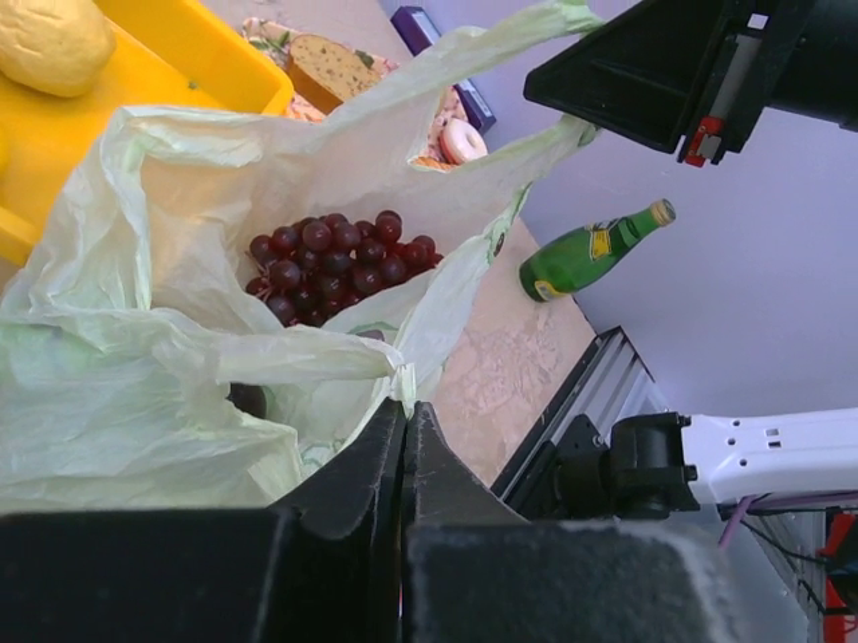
Which side should I shove the bag @ (129, 320) from, left or right, so it slides out of the frame across the closer side edge?
Right
Suppose the green bottle @ (582, 255) gets bumped rightward in the photo. Does that move it toward the centre?
No
Which side edge, right or left, could the green bottle @ (582, 255) reach only after the longer sideways trip?
Left
